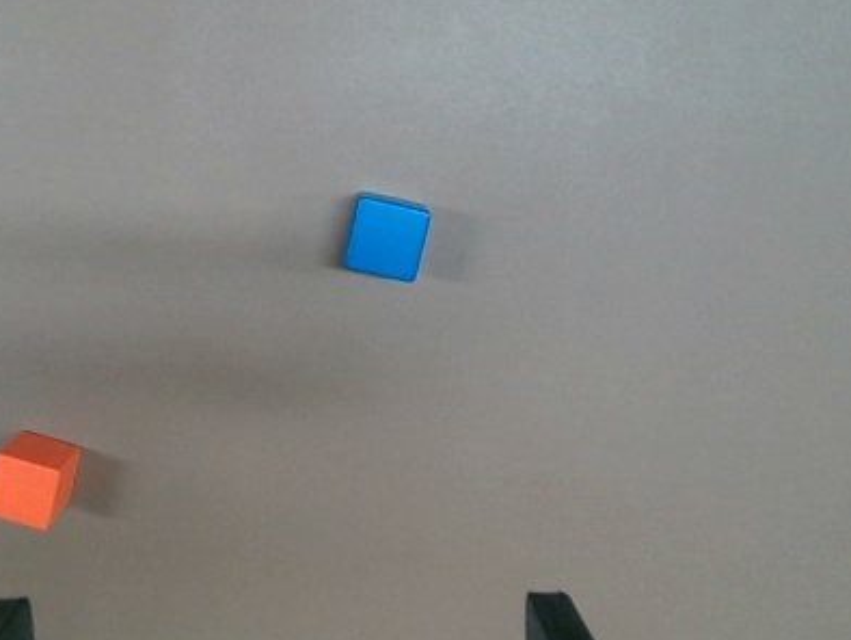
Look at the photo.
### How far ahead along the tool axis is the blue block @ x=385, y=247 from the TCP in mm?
Projected onto the approach axis, the distance from the fingertips to the blue block @ x=385, y=247 comes to 406mm.

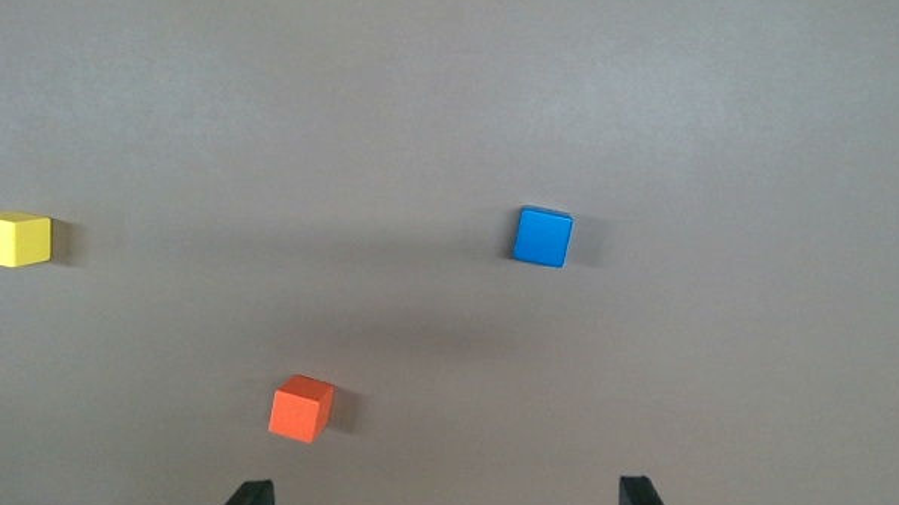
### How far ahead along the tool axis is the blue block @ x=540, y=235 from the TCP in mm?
Projected onto the approach axis, the distance from the fingertips to the blue block @ x=540, y=235 comes to 403mm.

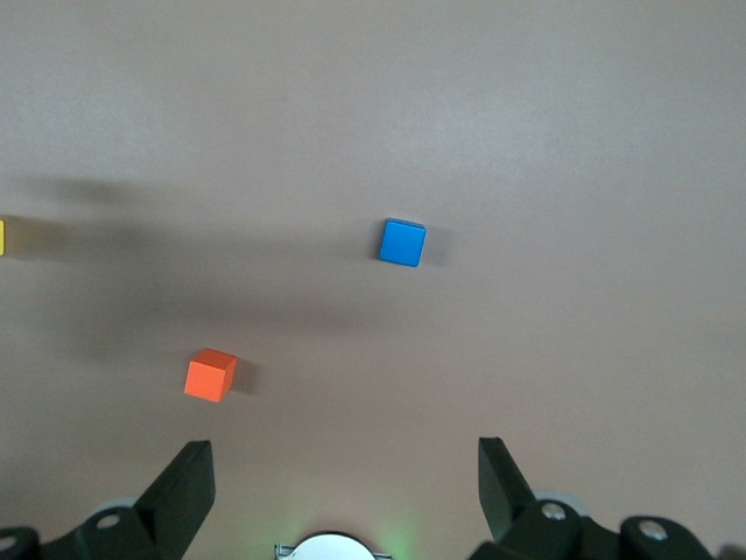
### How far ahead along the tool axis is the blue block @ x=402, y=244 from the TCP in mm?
Projected onto the approach axis, the distance from the fingertips to the blue block @ x=402, y=244 comes to 400mm.

